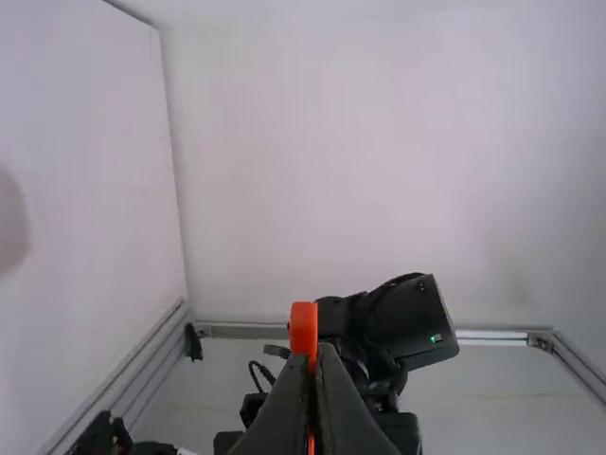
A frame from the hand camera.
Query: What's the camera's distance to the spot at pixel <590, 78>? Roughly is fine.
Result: ~82 cm.
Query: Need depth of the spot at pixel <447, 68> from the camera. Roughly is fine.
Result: ~84 cm.
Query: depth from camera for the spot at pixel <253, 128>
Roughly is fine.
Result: ~91 cm.
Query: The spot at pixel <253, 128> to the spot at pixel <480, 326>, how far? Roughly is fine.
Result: ~78 cm.
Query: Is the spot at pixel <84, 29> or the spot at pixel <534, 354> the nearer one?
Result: The spot at pixel <84, 29>.
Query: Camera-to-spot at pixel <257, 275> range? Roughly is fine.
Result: ~100 cm.
